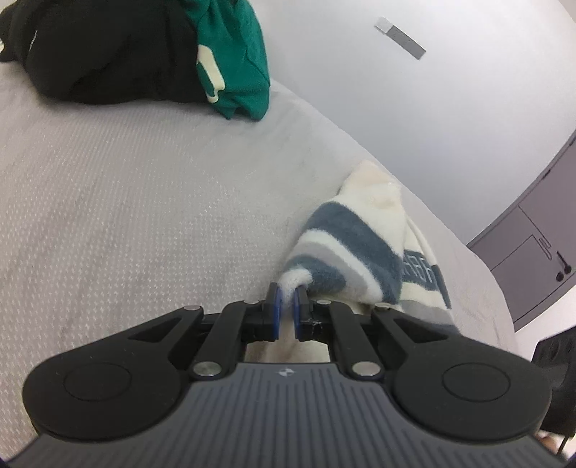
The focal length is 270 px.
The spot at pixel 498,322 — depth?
57.2 centimetres

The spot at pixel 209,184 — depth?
29.8 centimetres

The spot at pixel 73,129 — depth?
21.4 centimetres

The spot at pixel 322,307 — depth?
10.7 centimetres

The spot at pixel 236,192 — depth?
31.8 centimetres

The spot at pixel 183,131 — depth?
32.9 centimetres

